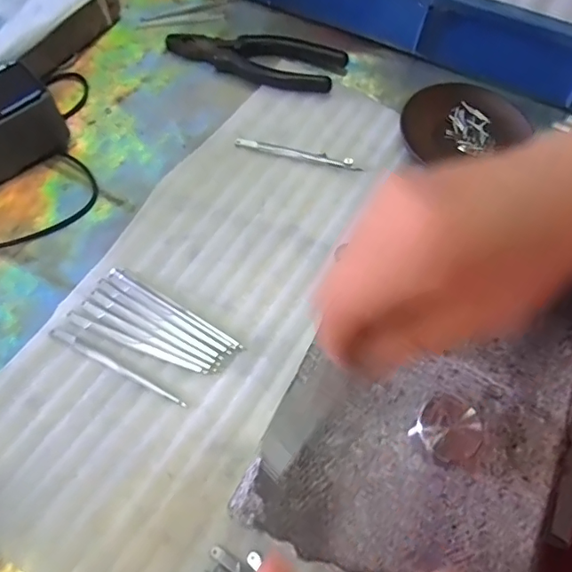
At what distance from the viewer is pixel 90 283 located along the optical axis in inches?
14.88

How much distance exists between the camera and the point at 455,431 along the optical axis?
0.27 metres

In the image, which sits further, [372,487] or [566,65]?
[566,65]

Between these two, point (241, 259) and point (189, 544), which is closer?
point (189, 544)

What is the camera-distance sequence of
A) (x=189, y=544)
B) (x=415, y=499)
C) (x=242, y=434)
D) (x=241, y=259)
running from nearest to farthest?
1. (x=415, y=499)
2. (x=189, y=544)
3. (x=242, y=434)
4. (x=241, y=259)

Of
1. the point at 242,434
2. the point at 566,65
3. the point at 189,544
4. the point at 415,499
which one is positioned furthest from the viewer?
the point at 566,65

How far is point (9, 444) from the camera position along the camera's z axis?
319mm

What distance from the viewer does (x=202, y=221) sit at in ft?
1.35

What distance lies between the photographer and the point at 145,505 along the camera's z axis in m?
0.31

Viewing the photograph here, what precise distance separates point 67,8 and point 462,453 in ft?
1.54

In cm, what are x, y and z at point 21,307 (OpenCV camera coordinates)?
(-18.9, 1.6, 37.4)

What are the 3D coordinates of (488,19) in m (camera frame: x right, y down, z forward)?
(0.167, -0.221, 0.433)

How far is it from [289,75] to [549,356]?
0.33 m

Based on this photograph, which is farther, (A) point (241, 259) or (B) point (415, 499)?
(A) point (241, 259)

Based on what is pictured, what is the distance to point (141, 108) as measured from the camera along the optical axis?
0.47 metres

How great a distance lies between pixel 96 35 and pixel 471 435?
18.69 inches

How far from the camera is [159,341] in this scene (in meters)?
0.36

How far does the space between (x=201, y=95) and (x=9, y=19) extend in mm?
170

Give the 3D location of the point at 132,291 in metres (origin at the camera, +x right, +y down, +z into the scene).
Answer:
(-0.110, 0.004, 0.375)

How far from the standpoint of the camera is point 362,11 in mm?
486

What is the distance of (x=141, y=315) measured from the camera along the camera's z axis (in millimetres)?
370

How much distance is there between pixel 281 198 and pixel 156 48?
0.686 ft

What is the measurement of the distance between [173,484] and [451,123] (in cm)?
37.7
